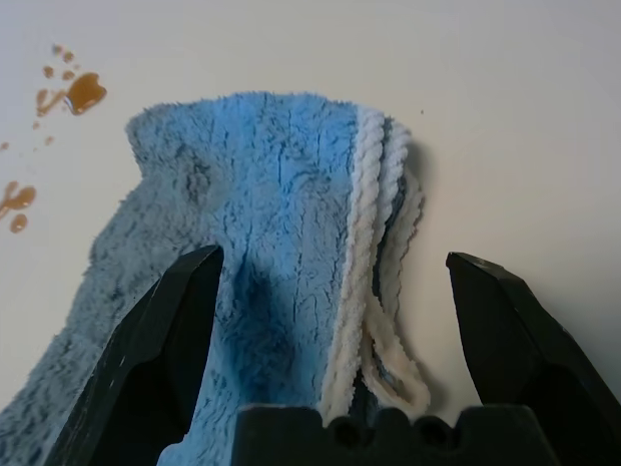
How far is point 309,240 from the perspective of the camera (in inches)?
5.01

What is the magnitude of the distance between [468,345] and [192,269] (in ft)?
0.251

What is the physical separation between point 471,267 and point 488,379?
0.099ft

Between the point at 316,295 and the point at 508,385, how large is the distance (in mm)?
57

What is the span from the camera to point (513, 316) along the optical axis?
0.088 m

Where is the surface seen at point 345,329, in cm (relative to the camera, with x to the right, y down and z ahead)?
(1.0, 2.9, 11.8)

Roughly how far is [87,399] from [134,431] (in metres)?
0.011

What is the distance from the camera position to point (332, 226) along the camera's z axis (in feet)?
0.418

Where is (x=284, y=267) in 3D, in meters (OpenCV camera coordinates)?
(-0.008, 0.011, 0.128)

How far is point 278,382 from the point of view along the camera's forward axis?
120 mm

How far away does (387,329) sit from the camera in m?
0.126

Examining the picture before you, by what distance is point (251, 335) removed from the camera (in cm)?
12.6

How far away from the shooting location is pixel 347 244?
12.6 centimetres

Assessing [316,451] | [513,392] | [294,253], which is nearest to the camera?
[316,451]

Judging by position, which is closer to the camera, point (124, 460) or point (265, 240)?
point (124, 460)

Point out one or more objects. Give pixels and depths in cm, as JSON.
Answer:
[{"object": "rag", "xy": [272, 213], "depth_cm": 13.4}]

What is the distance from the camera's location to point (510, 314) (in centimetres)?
8.9

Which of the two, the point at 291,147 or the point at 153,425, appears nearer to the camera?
the point at 153,425
